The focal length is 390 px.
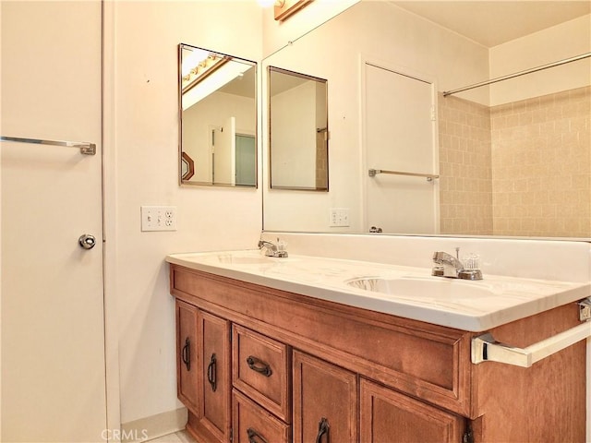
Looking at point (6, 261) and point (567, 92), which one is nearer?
point (567, 92)

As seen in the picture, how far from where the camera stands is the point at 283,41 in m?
2.07

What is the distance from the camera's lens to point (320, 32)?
1.91 m

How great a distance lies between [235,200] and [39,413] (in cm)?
123

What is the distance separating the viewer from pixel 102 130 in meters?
1.67

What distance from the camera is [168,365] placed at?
6.06ft

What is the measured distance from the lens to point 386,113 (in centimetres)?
162

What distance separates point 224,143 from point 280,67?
52 centimetres

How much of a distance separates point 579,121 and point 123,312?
5.99 feet

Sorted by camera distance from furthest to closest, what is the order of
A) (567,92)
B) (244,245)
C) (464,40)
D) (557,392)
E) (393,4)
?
(244,245)
(393,4)
(464,40)
(567,92)
(557,392)

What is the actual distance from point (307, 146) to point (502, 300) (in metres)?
1.40

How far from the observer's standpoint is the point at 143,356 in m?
1.78

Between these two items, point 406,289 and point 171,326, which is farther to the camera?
point 171,326

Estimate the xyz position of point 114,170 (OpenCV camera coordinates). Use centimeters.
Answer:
(-79, -22, 169)

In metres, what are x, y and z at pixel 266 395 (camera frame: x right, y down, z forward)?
(-0.09, 0.54, 1.19)

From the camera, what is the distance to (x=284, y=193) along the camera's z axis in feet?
6.91

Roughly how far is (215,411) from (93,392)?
0.57m

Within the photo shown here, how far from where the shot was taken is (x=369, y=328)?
84 centimetres

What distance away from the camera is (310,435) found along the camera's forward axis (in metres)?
1.02

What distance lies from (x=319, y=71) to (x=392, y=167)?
2.32 feet

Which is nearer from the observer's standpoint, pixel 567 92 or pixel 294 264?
pixel 567 92

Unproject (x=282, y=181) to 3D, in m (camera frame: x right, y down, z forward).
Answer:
(-0.07, -0.22, 2.12)

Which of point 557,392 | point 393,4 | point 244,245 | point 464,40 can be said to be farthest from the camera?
point 244,245
